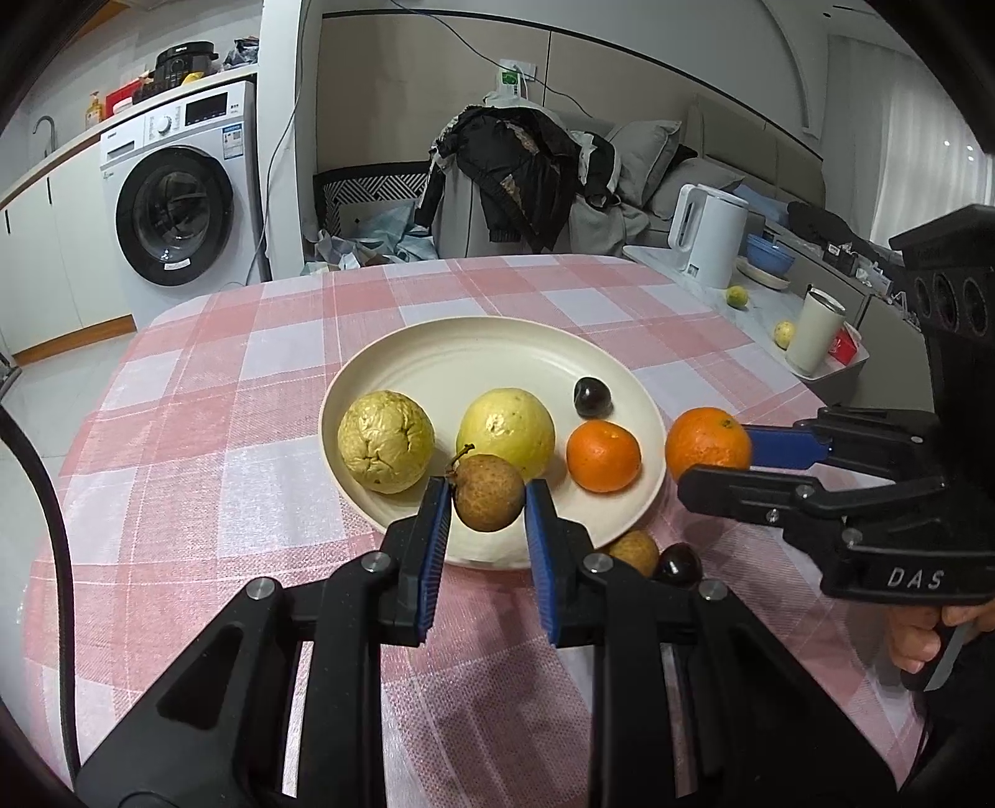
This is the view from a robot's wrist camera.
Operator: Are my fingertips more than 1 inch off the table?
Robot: yes
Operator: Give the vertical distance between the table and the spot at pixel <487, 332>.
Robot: approximately 0.8 inches
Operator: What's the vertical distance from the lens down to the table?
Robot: approximately 6.5 inches
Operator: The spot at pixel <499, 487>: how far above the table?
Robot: approximately 2.8 inches
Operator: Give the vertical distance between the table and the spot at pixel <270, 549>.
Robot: approximately 0.0 inches
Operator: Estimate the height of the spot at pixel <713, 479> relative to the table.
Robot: approximately 3.0 inches
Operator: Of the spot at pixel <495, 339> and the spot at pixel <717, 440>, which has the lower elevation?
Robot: the spot at pixel <495, 339>
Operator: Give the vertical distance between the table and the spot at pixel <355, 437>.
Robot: approximately 1.7 inches
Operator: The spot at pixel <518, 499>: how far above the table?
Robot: approximately 2.7 inches
